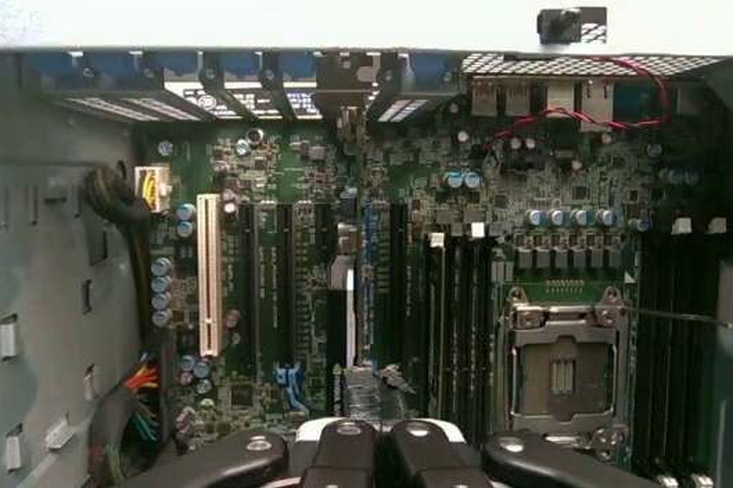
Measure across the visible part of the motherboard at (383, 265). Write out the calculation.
Real size ≈ 27.4 cm
Edges: (152, 256), (641, 276)
Apparent size = sqrt((641 - 152)^2 + (276 - 256)^2) = 489 px
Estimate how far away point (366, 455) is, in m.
0.099
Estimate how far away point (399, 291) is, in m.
0.300
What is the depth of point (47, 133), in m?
0.204
